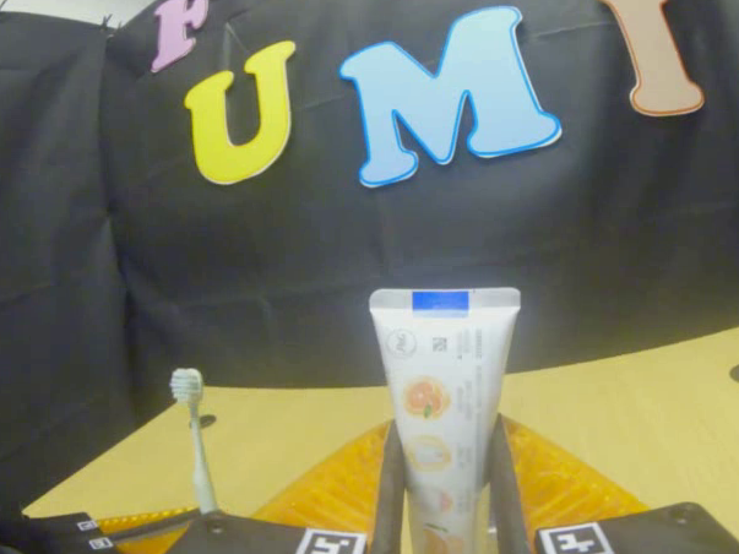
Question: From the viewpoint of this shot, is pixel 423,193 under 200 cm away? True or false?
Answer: True

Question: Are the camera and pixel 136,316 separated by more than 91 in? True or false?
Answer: False

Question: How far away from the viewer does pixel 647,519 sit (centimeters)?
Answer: 5.5 cm

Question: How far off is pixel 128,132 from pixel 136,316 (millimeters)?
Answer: 579 mm

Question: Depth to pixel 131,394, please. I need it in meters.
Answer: 0.916 m

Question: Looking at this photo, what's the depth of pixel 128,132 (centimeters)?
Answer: 88.6 cm

